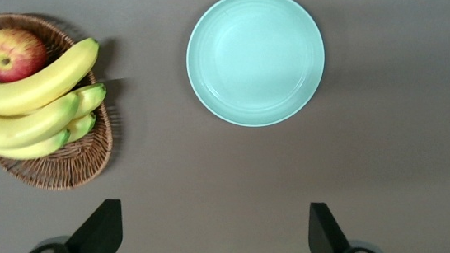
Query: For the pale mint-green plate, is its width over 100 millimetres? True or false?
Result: true
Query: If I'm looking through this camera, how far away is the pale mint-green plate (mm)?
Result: ~482 millimetres
